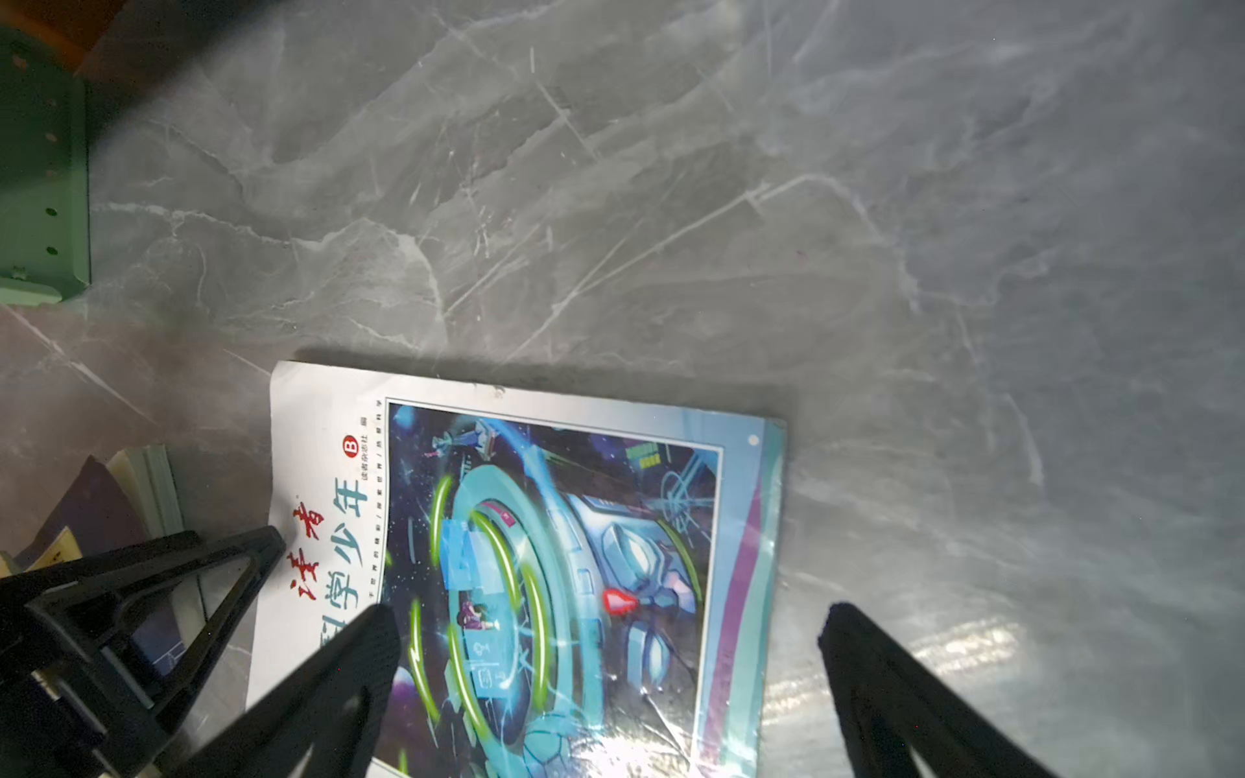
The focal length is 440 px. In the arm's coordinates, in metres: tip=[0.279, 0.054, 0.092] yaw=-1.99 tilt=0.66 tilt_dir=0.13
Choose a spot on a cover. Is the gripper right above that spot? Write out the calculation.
Cover: at (559, 530)
Going straight down, the gripper lands at: (677, 536)
Gap right in the image: about -0.049 m
Gap up in the image: about -0.002 m
Image right, in the arm's axes = (cos(yaw), sin(yaw)) = (cos(-1.99), sin(-1.99)) = (-0.407, -0.913)
Image up, in the arm's axes = (-sin(yaw), cos(yaw)) = (0.913, -0.407)
Move = gap right * image right + gap up * image up = -0.049 * (-0.407, -0.913) + (-0.002) * (0.913, -0.407) = (0.018, 0.046) m
Goal = tip + move = (0.279, 0.054) + (0.018, 0.046) = (0.297, 0.100) m
Length of the move = sqrt(0.018^2 + 0.046^2) = 0.049 m
Lined up (within 0.02 m)? 0.049 >= 0.02, so no
